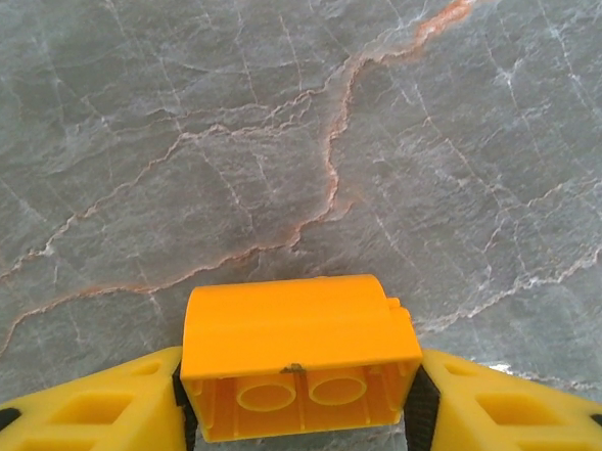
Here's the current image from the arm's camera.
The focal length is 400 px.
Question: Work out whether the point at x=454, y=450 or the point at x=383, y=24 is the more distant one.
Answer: The point at x=383, y=24

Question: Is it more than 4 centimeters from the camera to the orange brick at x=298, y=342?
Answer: Yes

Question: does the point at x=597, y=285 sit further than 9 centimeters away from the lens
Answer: Yes

